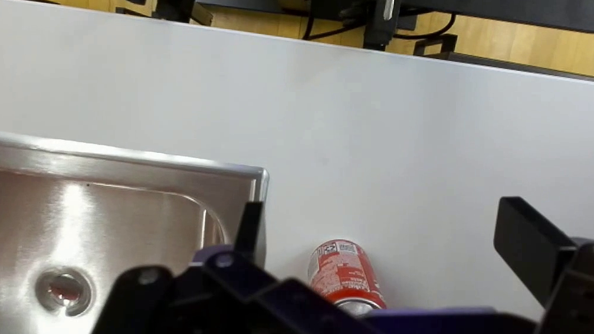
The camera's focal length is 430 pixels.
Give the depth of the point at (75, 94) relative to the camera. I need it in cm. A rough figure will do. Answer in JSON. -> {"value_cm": 38}
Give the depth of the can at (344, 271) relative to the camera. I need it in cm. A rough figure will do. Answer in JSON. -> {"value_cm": 31}
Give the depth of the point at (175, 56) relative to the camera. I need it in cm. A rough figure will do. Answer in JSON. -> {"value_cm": 37}
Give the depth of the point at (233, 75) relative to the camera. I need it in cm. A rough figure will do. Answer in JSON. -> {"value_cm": 37}
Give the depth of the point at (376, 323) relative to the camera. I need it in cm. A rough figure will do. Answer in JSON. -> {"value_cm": 9}
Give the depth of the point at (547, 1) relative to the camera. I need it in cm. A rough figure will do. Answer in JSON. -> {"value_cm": 36}
